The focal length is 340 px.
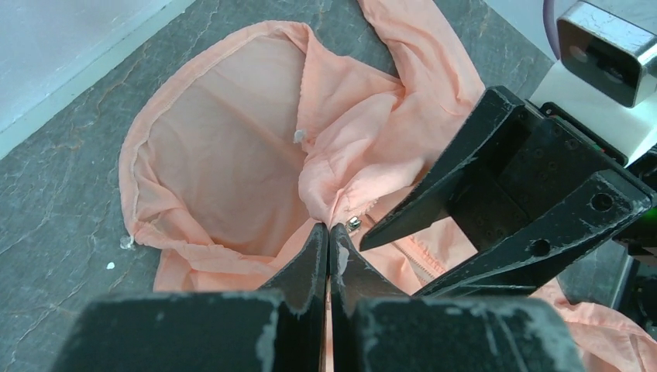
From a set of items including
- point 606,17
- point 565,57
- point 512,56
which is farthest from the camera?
point 512,56

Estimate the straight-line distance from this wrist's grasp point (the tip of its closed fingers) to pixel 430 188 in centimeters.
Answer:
8.0

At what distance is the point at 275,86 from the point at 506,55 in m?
0.385

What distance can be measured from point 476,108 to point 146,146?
33.1 cm

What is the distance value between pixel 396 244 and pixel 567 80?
0.259m

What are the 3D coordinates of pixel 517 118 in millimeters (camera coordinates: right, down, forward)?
(103, -38, 187)

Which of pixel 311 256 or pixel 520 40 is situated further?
pixel 520 40

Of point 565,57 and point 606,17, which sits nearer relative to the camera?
point 606,17

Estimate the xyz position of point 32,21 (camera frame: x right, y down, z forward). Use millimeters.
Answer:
(-275, -150, 303)

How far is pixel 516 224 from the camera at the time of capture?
0.649ft

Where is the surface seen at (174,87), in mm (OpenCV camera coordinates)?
(-184, -114, 384)

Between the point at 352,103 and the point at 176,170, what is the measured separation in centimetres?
22.3

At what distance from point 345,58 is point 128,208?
0.312 m

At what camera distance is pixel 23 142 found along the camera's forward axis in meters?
0.337

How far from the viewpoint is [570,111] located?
17.7 centimetres

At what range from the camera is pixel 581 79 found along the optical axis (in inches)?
6.80

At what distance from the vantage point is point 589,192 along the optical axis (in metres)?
0.148

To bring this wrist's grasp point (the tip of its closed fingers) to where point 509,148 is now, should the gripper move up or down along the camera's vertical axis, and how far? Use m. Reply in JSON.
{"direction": "up", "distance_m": 0.041}

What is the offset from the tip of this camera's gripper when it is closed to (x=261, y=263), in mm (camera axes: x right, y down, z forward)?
(-71, 58, 185)

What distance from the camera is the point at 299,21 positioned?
45.3 centimetres

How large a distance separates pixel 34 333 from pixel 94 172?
15.7cm

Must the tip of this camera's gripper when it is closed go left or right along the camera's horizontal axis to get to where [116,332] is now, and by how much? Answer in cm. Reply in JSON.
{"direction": "left", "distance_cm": 1.9}

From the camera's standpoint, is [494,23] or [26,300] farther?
[494,23]

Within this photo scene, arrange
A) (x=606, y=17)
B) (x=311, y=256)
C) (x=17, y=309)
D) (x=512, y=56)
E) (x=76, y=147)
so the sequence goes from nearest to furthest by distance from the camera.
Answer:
1. (x=311, y=256)
2. (x=606, y=17)
3. (x=17, y=309)
4. (x=76, y=147)
5. (x=512, y=56)

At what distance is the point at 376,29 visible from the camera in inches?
18.63

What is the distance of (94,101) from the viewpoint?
363 mm

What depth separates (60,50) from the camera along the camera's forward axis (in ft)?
1.133
